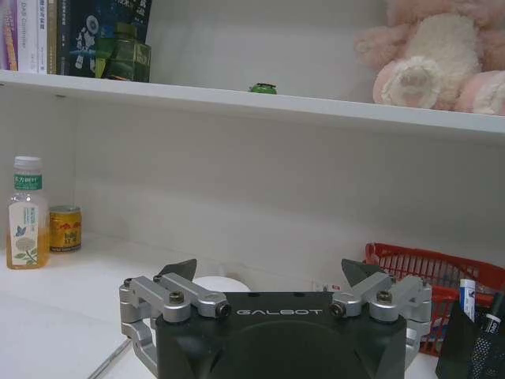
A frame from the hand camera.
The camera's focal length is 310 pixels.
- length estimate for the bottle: 20.8 centimeters
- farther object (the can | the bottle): the can
